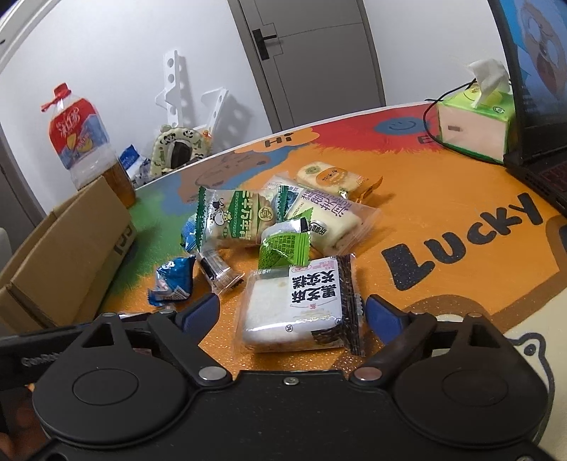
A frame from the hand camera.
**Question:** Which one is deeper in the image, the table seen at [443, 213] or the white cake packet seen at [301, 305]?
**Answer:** The table.

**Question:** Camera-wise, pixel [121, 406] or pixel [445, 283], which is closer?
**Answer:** Pixel [121, 406].

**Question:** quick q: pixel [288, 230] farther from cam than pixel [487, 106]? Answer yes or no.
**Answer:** No.

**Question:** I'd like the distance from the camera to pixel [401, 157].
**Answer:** ~294 millimeters.

